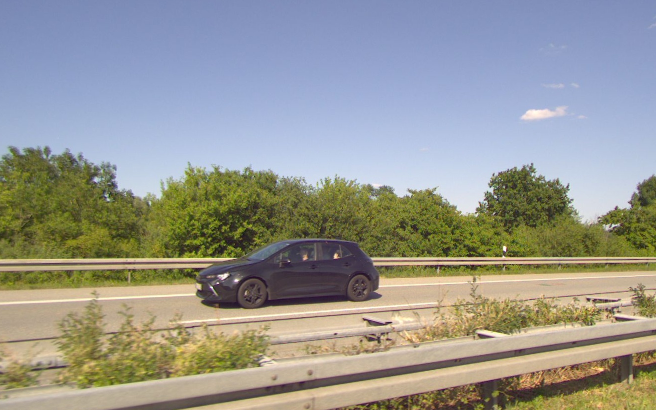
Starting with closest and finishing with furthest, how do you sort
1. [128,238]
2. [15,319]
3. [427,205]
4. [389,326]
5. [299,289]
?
[389,326]
[15,319]
[299,289]
[128,238]
[427,205]

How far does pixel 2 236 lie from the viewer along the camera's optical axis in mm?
17227

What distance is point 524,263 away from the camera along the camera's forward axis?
73.5ft

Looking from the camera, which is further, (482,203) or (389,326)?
(482,203)

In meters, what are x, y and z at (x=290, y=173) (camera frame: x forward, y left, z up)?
(21.84, 1.67, 1.31)

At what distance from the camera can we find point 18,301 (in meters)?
10.4

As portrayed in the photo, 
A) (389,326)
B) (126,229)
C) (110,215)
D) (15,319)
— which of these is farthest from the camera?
(126,229)

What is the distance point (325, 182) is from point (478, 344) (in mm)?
20623

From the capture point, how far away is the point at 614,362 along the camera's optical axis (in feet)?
15.9

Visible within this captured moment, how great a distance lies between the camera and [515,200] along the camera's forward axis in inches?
1717

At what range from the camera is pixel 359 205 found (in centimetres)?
2334

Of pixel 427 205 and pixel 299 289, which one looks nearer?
pixel 299 289

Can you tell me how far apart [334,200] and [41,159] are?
1684cm

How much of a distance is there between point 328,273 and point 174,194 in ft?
36.2

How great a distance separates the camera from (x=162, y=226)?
60.7 feet

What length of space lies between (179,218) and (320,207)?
19.9ft

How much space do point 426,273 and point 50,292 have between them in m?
9.19

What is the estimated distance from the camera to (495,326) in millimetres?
4137

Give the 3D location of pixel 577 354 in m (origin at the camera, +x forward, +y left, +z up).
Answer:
(4.01, -2.12, -1.22)

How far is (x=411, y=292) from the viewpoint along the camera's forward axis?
40.3 feet

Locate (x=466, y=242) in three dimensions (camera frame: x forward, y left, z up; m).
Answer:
(24.27, -6.98, -1.80)

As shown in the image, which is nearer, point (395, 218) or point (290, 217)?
point (290, 217)

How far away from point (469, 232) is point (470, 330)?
2160cm
